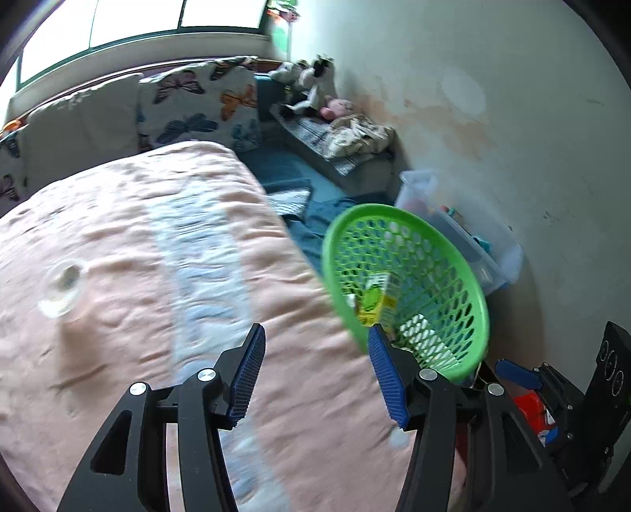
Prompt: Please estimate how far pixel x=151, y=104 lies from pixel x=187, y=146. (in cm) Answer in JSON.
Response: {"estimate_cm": 64.7}

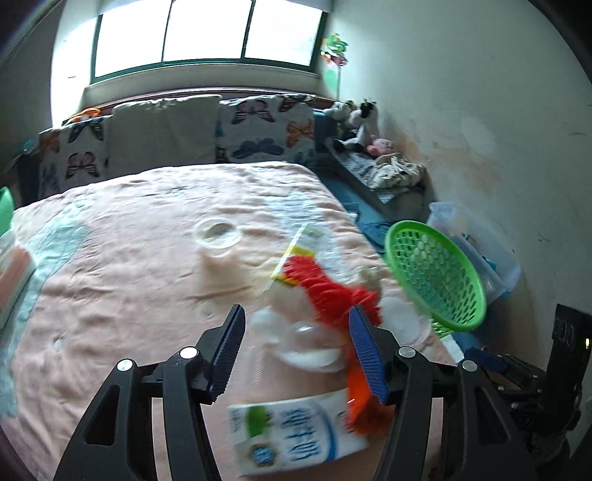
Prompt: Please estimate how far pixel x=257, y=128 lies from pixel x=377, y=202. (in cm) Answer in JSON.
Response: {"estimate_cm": 71.3}

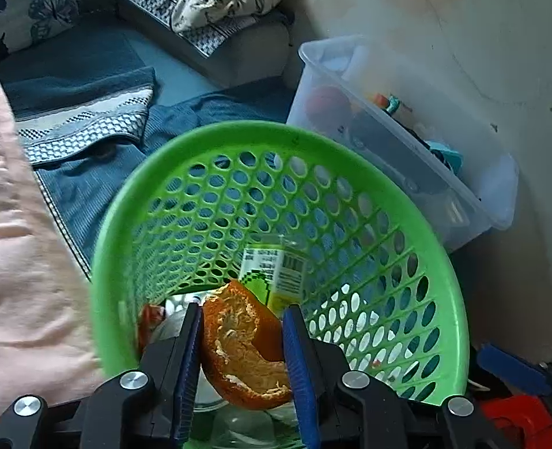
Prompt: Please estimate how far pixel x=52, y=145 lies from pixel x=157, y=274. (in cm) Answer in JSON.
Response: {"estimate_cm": 43.4}

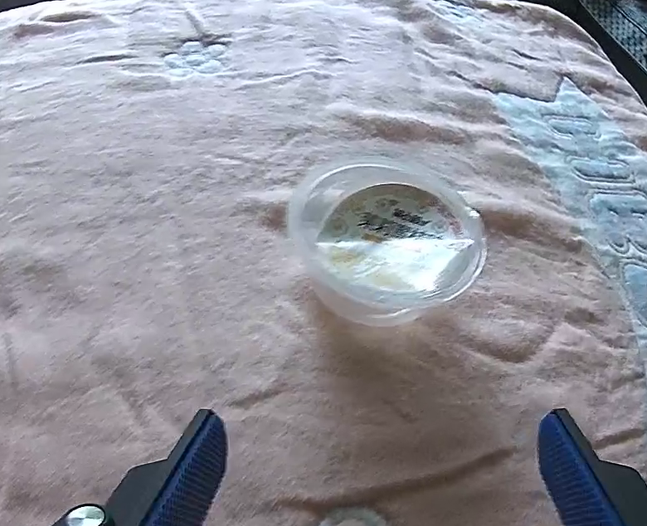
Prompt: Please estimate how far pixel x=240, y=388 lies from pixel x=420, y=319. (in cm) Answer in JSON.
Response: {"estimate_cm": 7.2}

